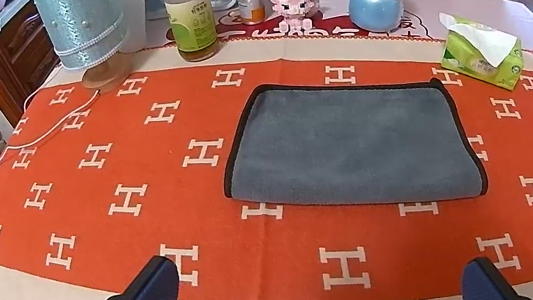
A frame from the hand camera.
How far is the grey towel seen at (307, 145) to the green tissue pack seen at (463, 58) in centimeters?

About 29 cm

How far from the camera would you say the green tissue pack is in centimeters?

About 48 cm

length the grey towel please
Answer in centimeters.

About 29 cm

